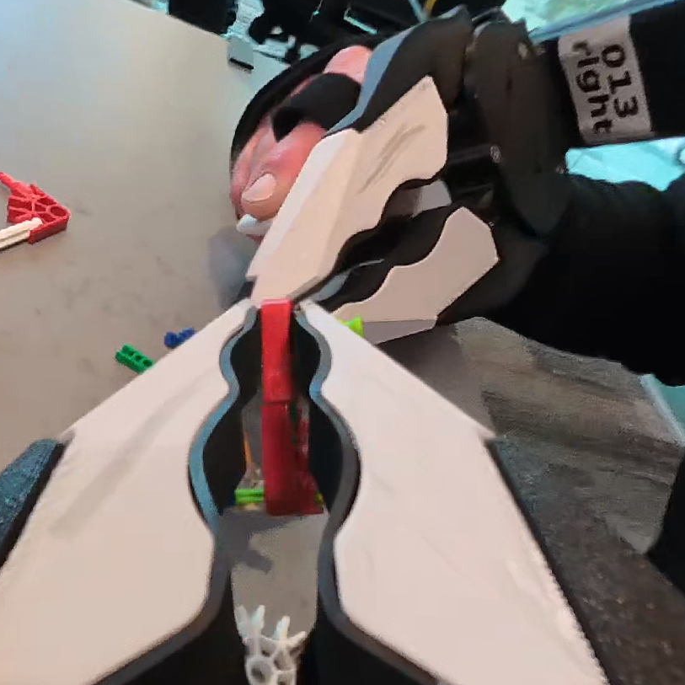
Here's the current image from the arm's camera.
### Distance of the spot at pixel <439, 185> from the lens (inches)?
9.4 inches from the camera.

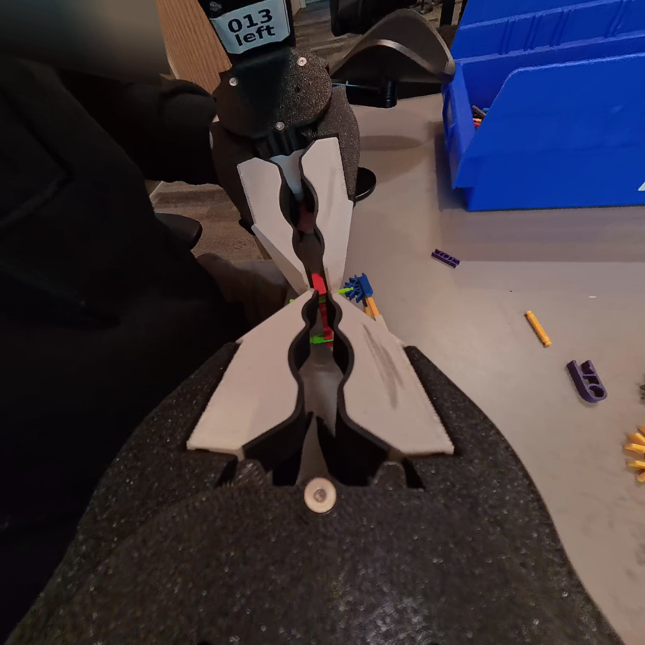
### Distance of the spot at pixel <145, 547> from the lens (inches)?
1.8 inches from the camera.

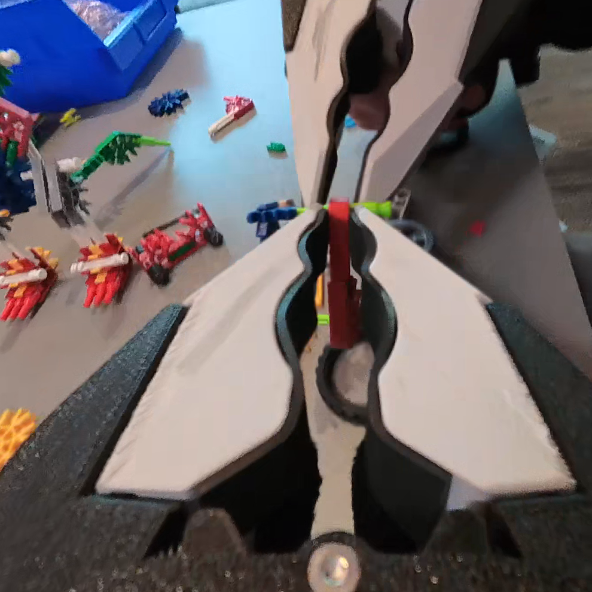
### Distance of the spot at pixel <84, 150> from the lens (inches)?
16.9 inches from the camera.

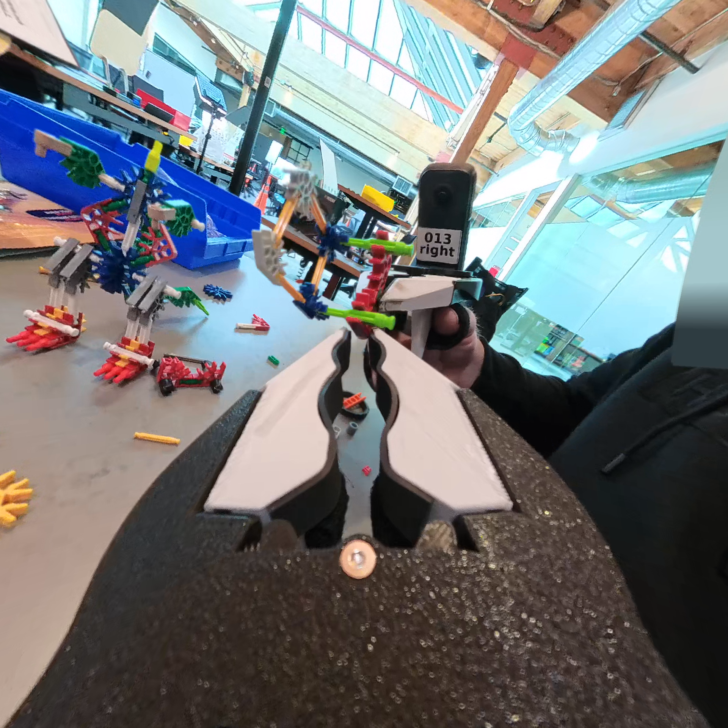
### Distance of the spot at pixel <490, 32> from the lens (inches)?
121.1 inches from the camera.

